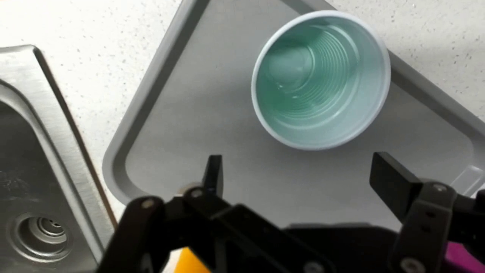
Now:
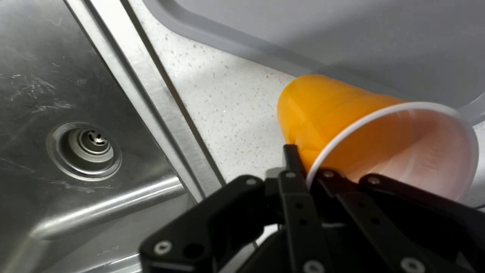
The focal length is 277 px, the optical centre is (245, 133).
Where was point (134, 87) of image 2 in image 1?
[89, 228]
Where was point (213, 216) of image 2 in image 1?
on the gripper
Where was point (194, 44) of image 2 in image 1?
hidden
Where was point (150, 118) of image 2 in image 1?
[96, 250]
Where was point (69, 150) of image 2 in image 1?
[28, 233]
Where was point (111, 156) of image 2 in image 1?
[65, 239]
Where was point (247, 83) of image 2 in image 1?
hidden
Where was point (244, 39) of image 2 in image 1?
hidden
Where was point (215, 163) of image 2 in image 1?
out of view
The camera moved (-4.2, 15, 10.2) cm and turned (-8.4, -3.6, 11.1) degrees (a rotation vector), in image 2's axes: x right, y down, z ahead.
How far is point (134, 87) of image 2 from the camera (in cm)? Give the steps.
Same point in image 1: (89, 228)
Lens distortion: small
Without the rotation = (89, 228) rotated by (8.4, 3.6, -11.1) degrees = (133, 207)
Shift in y = 207 - 87 = 120 px
Pixels from centre = 207 - 133 = 74 px
Depth = (focal length × move down - pixels from centre × move ahead) / shift = (277 × 15 - 74 × 10.2) / 120 = (4155 - 754.8) / 120 = 3400.2 / 120 = 28.3 cm
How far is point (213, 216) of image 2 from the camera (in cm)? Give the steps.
Same point in image 1: it moves with the camera, so can't triangulate
Depth ≈ 9.8 cm
